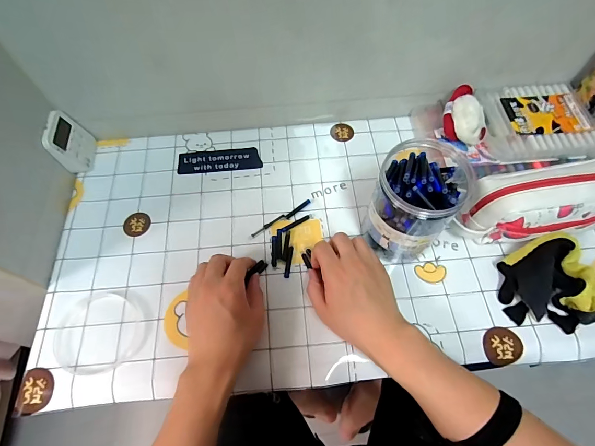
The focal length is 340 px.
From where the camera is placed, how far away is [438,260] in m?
0.48

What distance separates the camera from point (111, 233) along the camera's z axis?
0.51 metres

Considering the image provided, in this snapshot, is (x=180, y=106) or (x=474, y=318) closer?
(x=474, y=318)

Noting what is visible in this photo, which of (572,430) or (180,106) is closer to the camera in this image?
(180,106)

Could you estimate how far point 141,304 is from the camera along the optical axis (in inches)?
17.95

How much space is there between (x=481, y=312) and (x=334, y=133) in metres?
0.36

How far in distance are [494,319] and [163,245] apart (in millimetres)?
470

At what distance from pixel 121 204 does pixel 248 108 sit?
26.2 centimetres

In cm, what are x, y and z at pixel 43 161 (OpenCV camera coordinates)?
(-37.3, -9.1, 49.3)

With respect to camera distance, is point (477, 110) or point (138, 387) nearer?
point (138, 387)

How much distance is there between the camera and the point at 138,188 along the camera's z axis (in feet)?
1.79

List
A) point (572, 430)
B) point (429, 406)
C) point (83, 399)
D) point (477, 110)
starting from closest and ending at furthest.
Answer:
point (429, 406)
point (83, 399)
point (477, 110)
point (572, 430)

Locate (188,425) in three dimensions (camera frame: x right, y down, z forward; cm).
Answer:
(-10.3, 19.1, 31.7)

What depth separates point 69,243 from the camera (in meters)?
0.50

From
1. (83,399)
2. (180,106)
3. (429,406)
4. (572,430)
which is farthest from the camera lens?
(572,430)

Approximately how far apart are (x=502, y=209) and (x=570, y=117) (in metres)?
0.25

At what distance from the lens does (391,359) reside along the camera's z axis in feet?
1.18

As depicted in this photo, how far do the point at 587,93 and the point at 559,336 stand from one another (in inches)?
15.53

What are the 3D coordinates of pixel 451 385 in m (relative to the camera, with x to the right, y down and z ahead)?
(0.156, 0.165, 0.342)

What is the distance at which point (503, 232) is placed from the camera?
0.45m

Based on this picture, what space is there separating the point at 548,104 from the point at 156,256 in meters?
0.66

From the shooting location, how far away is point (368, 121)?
0.61 m

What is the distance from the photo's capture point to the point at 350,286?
39.2 centimetres
